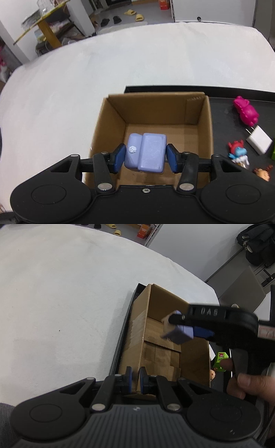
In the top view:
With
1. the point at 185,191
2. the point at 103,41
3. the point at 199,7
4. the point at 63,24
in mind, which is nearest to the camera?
the point at 185,191

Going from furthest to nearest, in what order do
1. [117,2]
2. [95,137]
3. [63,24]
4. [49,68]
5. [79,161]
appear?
[117,2]
[63,24]
[49,68]
[95,137]
[79,161]

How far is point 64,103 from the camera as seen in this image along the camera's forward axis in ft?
1.322

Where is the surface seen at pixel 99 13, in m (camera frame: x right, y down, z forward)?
(-0.843, -2.079, 2.329)

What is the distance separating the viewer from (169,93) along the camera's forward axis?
0.188 m

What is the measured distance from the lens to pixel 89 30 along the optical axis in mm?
1584

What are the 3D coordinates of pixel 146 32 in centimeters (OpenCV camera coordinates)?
(3.1, -31.9, 49.2)

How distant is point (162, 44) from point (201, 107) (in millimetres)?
317

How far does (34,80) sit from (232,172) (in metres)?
0.851

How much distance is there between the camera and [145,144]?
131 millimetres

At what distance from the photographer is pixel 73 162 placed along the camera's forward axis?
3.13 inches

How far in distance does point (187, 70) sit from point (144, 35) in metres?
0.264

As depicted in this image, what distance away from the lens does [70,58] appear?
1.862ft

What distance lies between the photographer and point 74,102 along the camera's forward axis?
390mm

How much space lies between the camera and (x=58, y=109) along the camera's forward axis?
39.8 cm

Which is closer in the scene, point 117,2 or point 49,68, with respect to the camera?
point 49,68

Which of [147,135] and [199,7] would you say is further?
[199,7]

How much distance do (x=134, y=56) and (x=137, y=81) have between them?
0.114m

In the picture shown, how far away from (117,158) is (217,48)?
42.7 centimetres

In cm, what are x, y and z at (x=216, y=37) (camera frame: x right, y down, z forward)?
(26.9, -25.9, 37.6)

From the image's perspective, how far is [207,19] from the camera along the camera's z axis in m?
1.105

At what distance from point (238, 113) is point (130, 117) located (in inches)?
8.73

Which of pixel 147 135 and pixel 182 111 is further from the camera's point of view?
pixel 182 111
